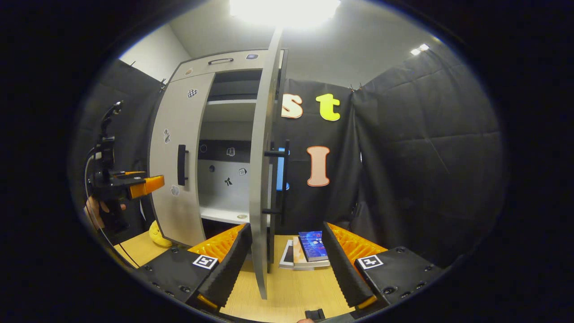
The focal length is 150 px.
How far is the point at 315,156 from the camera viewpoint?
3.444ft

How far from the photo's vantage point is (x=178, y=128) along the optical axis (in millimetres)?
388

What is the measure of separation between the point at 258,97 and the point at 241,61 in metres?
0.45

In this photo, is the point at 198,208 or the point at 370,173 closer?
the point at 198,208

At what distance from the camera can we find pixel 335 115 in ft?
3.48

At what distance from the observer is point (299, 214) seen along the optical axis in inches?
41.17

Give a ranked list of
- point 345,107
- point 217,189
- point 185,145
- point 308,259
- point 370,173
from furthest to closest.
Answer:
point 345,107
point 370,173
point 217,189
point 308,259
point 185,145

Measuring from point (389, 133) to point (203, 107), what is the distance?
920 millimetres

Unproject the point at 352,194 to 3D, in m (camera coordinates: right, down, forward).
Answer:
(0.492, 0.262, 1.008)

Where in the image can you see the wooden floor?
[291,291]

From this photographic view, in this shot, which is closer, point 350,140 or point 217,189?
point 217,189

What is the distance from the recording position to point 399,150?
0.61 meters

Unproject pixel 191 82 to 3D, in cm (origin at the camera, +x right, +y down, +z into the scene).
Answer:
(-38.7, -37.2, 38.3)

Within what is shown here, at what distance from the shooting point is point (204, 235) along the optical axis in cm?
41.7

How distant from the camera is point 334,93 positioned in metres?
1.06

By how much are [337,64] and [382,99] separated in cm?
79.8

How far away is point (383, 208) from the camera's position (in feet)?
2.39

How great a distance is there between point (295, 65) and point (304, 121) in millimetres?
711
